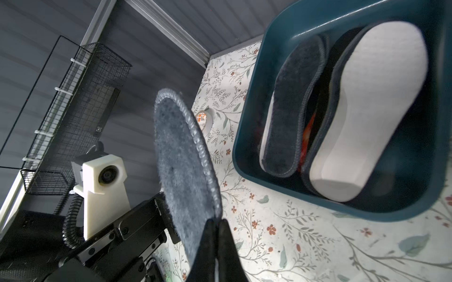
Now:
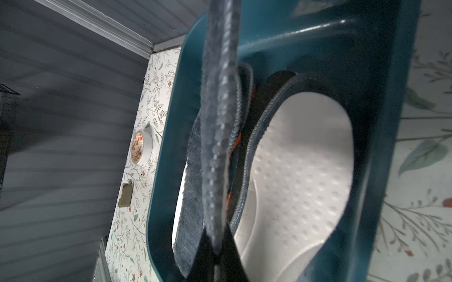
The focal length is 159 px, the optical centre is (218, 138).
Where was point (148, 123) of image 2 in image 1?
[207, 107]
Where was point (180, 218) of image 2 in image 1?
[269, 138]
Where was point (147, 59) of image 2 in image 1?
[202, 66]
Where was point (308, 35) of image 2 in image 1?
[367, 11]
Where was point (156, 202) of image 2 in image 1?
[241, 136]
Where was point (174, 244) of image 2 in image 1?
[263, 158]
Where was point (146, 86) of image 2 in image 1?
[205, 82]
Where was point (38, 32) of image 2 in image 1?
[138, 35]
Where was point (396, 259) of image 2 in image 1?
out of view
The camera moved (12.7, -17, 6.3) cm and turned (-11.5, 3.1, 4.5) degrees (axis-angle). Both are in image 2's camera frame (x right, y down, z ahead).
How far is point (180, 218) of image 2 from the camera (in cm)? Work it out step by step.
In image 1: (269, 138)
Lens distortion: small, but non-square pixels can throw off triangulation
Estimated depth: about 22.3 cm
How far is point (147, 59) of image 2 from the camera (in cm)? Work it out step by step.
In image 1: (202, 66)
Lens distortion: small, but non-square pixels can throw off triangulation
Estimated depth: about 60.9 cm
